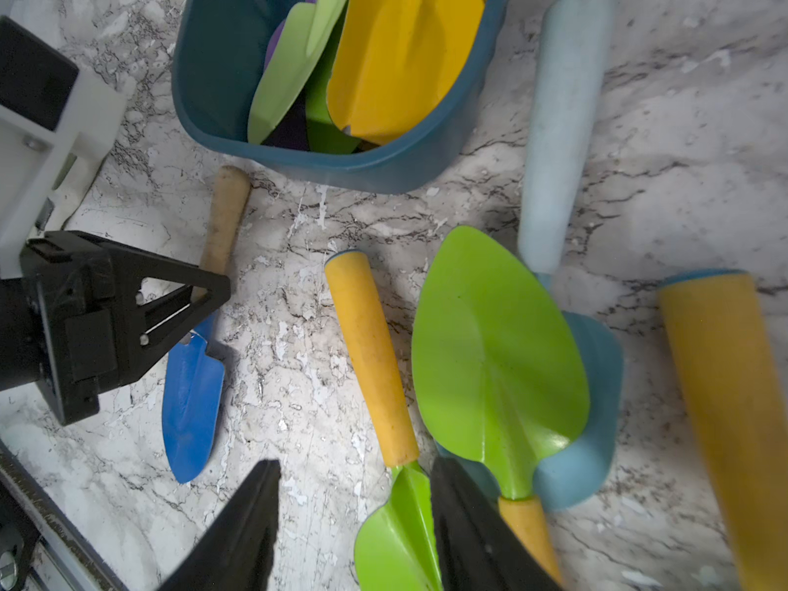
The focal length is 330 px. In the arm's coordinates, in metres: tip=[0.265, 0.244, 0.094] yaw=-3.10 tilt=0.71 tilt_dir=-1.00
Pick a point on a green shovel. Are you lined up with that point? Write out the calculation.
Green shovel: at (398, 537)
Where the gripper would land if lowered straight down: (403, 429)
Offset right in the image: about -0.002 m
Offset up in the image: about -0.041 m
Image right, in the arm's axes = (cos(yaw), sin(yaw)) = (cos(-3.10), sin(-3.10)) = (-0.999, -0.042)
Image up, in the arm's axes = (-sin(yaw), cos(yaw)) = (0.042, -0.999)
Move = offset right * image right + offset up * image up = -0.002 * (-0.999, -0.042) + (-0.041) * (0.042, -0.999) = (0.000, 0.041) m
Target = tip + move = (0.265, 0.244) + (0.000, 0.041) = (0.265, 0.285) m
Length of the move = sqrt(0.000^2 + 0.041^2) = 0.041 m
Lined up (within 0.02 m)? 0.041 >= 0.02, so no
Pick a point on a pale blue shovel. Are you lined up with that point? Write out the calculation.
Pale blue shovel: at (563, 128)
Where the gripper would land if lowered straight down: (403, 429)
Offset right in the image: about 0.070 m
Offset up in the image: about 0.116 m
Image right, in the arm's axes = (cos(yaw), sin(yaw)) = (cos(-3.10), sin(-3.10)) = (-0.999, -0.042)
Image up, in the arm's axes = (-sin(yaw), cos(yaw)) = (0.042, -0.999)
Move = offset right * image right + offset up * image up = 0.070 * (-0.999, -0.042) + 0.116 * (0.042, -0.999) = (-0.065, -0.119) m
Target = tip + move = (0.265, 0.244) + (-0.065, -0.119) = (0.200, 0.125) m
Length of the move = sqrt((-0.065)^2 + (-0.119)^2) = 0.136 m
Lined up (within 0.02 m)? 0.136 >= 0.02, so no
